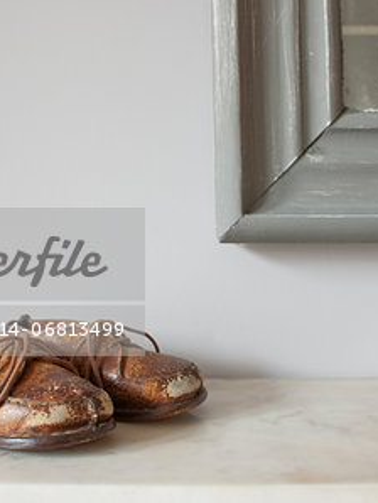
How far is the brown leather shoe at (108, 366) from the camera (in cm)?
48.2
